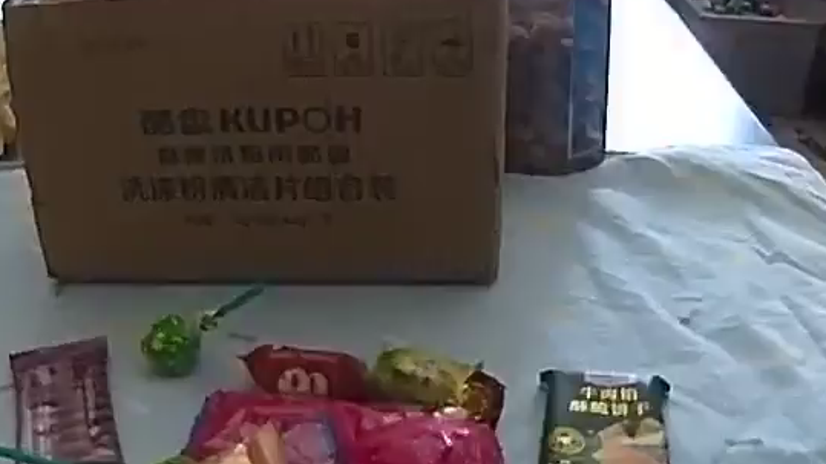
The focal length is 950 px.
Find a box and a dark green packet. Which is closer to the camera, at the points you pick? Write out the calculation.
Box: at (252, 109), depth ≈ 40.9 cm
Dark green packet: at (599, 447), depth ≈ 33.6 cm
Comparison: 33.6 < 40.9
Answer: dark green packet
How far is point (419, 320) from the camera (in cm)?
43.1
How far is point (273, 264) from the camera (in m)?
0.453
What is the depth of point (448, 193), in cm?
43.0
